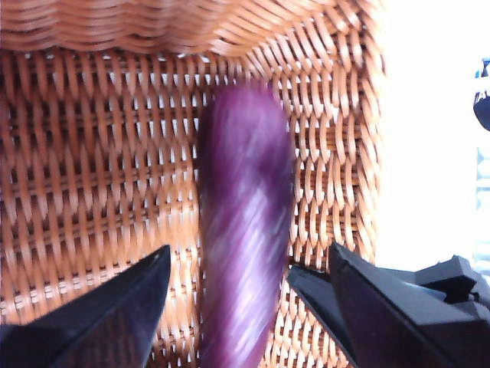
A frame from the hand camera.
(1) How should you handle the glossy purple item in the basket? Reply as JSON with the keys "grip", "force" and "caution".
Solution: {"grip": "close the fingers across its narrow width", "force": "gentle", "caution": "its smooth surface may slip or bruise"}
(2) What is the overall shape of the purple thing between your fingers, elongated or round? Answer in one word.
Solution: Elongated
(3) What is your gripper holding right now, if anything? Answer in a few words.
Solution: Nothing yet
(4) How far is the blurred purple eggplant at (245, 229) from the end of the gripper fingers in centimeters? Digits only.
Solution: 3.0
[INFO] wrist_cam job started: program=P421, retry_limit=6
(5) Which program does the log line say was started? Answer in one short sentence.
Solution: The log line says program P421 was started.
